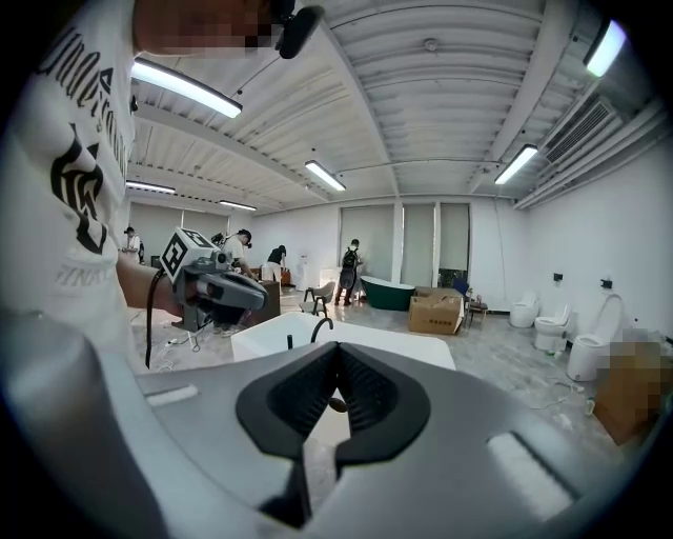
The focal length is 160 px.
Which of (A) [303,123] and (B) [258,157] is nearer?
(A) [303,123]

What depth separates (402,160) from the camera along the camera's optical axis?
2.419 m

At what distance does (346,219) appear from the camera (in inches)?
179.71

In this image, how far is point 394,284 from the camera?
139.97 inches

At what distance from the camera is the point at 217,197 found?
4135 millimetres

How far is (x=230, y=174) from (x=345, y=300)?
13.150 feet

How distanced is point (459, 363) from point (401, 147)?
10.279 feet

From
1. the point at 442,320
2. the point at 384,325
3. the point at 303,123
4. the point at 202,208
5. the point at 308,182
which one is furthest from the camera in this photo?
the point at 202,208

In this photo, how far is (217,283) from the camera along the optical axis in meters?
0.191

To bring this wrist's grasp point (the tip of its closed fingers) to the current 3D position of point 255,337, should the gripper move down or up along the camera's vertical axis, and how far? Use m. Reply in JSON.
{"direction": "down", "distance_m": 0.494}

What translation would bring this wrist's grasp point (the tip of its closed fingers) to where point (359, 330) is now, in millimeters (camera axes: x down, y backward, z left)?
(493, -1214, -196)

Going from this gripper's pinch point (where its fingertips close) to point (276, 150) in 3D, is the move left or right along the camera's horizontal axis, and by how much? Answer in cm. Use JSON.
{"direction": "left", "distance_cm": 102.3}

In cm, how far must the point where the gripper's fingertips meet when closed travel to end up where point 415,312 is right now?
260.7

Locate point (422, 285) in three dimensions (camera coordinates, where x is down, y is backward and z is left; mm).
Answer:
(472, -3719, -2137)

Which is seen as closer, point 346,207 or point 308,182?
point 308,182

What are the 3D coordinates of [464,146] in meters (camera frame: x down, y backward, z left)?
(-1.816, -1.670, -1.916)

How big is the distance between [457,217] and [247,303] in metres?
4.506

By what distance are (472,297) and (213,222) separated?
27.008 feet

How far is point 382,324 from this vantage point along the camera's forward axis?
268.8 cm

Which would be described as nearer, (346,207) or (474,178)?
(474,178)

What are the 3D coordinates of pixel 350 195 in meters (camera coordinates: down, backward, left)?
(-1.952, -4.098, -0.362)

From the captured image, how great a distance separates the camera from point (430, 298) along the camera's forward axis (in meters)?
2.508

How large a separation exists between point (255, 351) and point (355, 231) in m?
4.016

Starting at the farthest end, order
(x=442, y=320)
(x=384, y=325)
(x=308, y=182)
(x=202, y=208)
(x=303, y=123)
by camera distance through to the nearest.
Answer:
(x=202, y=208)
(x=308, y=182)
(x=384, y=325)
(x=442, y=320)
(x=303, y=123)

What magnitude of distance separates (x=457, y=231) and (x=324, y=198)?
3551 mm

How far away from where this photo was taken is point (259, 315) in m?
1.999

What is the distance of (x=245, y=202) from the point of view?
15.031ft
